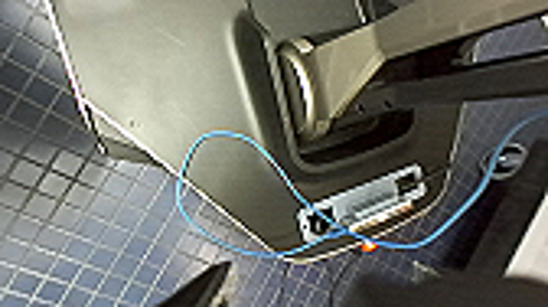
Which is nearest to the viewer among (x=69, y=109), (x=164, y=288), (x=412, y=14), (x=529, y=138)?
(x=412, y=14)

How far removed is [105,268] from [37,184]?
228 mm

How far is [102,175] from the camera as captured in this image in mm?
617

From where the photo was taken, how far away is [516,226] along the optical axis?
78.1cm

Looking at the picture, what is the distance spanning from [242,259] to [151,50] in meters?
0.560

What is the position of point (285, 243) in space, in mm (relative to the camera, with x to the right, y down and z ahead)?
(21, 114, 408)

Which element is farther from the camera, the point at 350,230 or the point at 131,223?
the point at 131,223

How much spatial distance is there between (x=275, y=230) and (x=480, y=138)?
866mm

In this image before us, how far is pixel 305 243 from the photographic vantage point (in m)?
0.415

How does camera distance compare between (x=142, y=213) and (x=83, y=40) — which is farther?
(x=142, y=213)

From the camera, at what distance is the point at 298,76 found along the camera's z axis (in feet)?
1.056

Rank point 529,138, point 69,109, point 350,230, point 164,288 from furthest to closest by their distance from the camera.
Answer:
point 529,138 > point 164,288 > point 69,109 > point 350,230

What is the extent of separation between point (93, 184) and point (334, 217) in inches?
19.90

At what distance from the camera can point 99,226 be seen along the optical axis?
2.071 ft

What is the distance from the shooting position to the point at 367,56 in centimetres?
23.3

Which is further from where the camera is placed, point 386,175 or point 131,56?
point 386,175

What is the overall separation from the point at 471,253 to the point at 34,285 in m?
1.138

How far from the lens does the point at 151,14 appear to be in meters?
0.345

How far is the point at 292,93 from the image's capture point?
35.0 cm

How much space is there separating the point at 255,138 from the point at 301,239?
158 mm

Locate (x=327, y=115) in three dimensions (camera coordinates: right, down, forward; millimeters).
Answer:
(57, -45, 289)

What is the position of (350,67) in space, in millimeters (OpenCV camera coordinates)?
(69, -81, 250)

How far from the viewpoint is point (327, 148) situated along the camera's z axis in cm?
45.0
